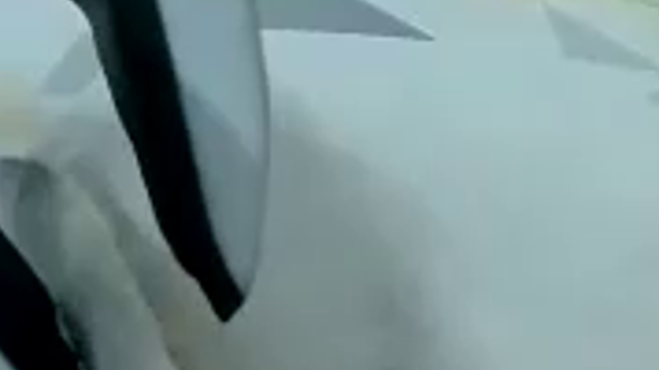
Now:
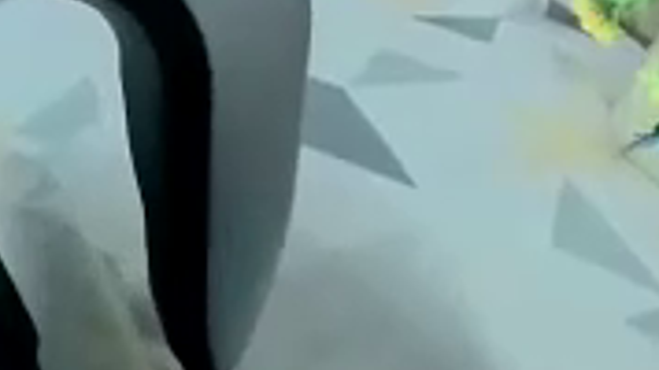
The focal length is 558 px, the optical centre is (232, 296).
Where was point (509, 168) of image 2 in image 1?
[496, 8]
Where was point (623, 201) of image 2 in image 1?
[599, 10]
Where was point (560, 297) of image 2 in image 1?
[591, 94]
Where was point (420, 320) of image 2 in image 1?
[498, 136]
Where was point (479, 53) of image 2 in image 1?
out of view
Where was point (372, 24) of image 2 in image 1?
out of view
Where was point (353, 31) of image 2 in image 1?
out of view
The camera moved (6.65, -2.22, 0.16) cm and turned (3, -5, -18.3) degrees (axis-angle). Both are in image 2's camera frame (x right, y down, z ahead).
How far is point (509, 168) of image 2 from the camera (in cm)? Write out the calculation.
In image 1: (496, 8)
Lens distortion: too large to triangulate
Depth ≈ 25.0 cm
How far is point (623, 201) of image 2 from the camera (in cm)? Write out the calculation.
In image 1: (599, 10)
Lens distortion: too large to triangulate
Depth ≈ 24.1 cm
